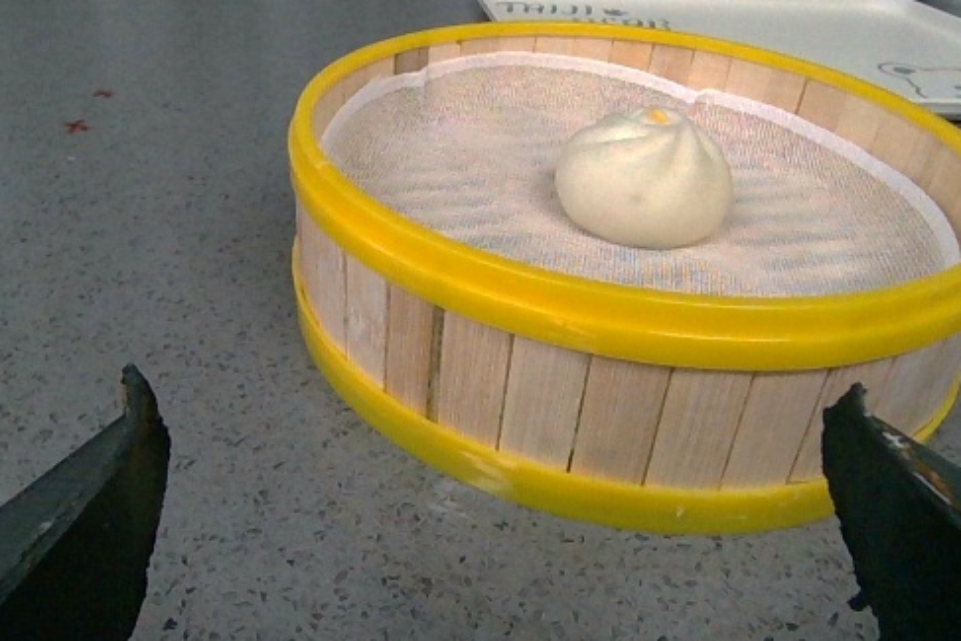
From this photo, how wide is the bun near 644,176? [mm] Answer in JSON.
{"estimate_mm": 57}
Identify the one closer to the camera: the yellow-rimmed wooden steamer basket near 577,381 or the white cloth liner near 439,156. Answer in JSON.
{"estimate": "yellow-rimmed wooden steamer basket"}
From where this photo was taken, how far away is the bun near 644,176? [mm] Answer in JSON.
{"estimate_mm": 250}
